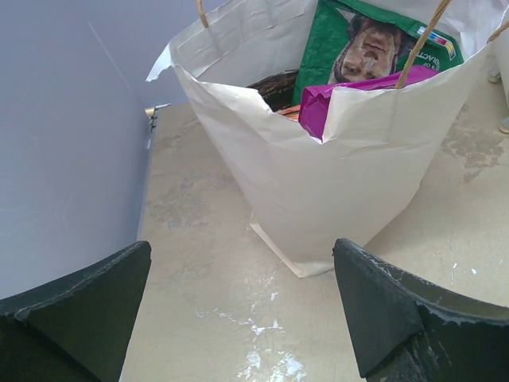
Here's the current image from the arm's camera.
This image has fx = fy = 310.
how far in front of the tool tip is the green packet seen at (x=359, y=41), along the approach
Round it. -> about 0.28 meters
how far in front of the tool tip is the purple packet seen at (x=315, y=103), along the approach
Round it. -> about 0.15 meters
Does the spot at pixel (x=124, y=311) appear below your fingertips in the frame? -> yes
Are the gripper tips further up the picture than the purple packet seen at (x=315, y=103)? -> no
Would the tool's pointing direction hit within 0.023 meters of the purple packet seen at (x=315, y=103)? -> no
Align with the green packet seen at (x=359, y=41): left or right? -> right
